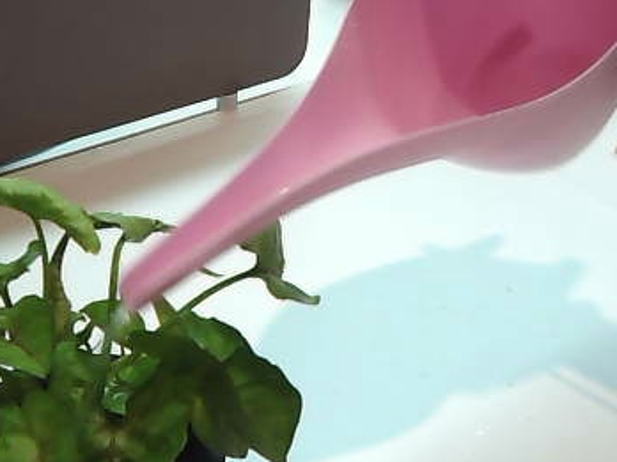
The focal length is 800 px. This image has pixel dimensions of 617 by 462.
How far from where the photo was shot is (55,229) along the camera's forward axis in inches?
28.21

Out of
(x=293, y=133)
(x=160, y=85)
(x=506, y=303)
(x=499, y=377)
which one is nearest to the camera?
(x=293, y=133)

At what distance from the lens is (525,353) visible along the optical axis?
624 mm

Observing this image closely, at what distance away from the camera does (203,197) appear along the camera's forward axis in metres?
0.768

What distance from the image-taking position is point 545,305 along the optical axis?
0.670 m

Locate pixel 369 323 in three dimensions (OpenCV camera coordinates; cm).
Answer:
(4.8, 7.3, 64.1)

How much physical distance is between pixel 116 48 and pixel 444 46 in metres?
0.447

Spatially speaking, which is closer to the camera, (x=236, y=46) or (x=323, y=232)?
(x=323, y=232)

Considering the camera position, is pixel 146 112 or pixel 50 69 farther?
pixel 146 112

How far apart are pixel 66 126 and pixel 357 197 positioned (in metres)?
0.293

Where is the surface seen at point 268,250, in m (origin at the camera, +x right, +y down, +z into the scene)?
(-0.017, 0.008, 0.345)

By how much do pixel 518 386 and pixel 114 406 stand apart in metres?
0.380

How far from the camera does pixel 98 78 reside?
0.774m

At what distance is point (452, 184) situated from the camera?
80.7cm

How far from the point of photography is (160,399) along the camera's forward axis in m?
0.296

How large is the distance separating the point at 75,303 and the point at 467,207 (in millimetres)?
373

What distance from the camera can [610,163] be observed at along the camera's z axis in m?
0.853

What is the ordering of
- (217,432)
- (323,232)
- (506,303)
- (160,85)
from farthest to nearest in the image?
(160,85) → (323,232) → (506,303) → (217,432)

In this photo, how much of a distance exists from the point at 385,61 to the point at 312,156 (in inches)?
3.28

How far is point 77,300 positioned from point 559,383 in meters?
0.376

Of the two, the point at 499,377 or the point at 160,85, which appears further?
the point at 160,85

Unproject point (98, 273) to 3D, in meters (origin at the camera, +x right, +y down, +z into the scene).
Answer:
(-0.178, 0.036, 0.669)

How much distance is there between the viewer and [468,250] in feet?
2.376
